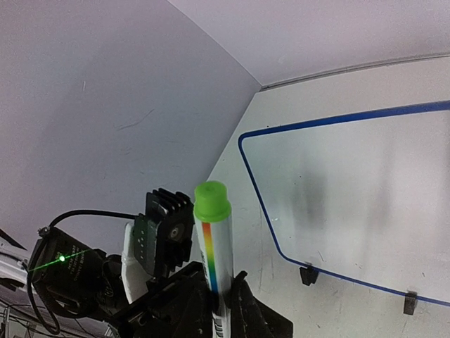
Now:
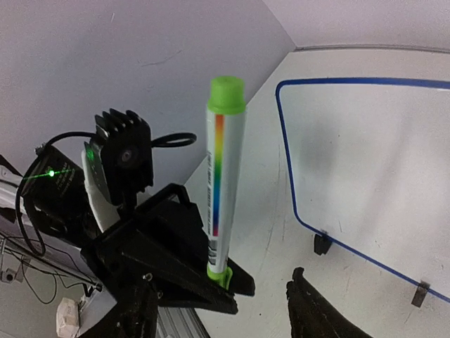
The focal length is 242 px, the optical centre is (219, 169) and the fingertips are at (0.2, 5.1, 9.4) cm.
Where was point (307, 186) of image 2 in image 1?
[284, 225]
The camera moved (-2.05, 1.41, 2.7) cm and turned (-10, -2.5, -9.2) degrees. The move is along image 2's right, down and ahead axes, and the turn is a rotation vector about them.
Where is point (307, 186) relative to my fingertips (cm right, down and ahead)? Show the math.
In image 1: (284, 225)
Lens distortion: too large to triangulate
Depth by eye ≈ 30.5 cm
Right of the camera ≈ 11.6 cm
Down from the camera ≈ 2.2 cm
From the fingertips = (right, down, depth) - fingertips = (11.6, 2.2, 30.5) - (0.2, 5.1, 9.4) = (11.4, -2.9, 21.1) cm
Between the fingers? no
